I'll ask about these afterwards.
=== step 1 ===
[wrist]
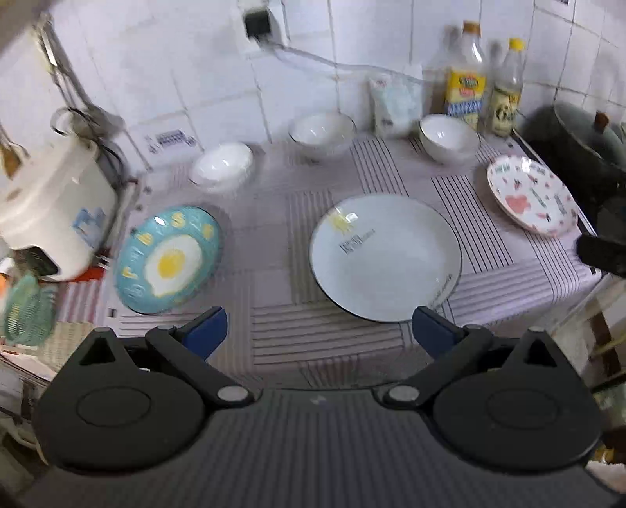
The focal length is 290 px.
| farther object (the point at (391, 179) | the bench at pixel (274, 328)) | point at (391, 179) |
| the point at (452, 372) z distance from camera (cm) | 6.7 |
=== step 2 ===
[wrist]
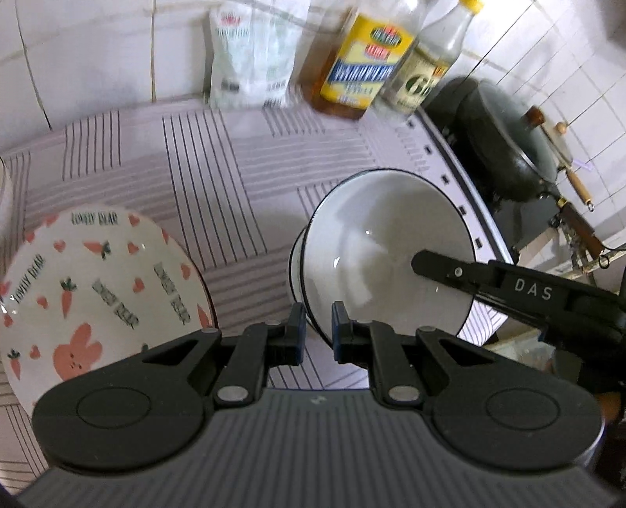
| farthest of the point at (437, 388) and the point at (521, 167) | point at (521, 167) |
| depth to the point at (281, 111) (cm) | 35.1 |
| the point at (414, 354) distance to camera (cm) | 8.8 |
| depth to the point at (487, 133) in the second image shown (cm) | 41.9 |
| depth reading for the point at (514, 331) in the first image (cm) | 37.5 |
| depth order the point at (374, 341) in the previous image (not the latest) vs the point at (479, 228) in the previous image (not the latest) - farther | point at (479, 228) in the previous image (not the latest) |
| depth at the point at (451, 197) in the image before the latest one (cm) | 46.1 |
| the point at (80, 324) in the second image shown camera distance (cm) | 17.1 |
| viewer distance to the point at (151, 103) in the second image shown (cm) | 28.7 |
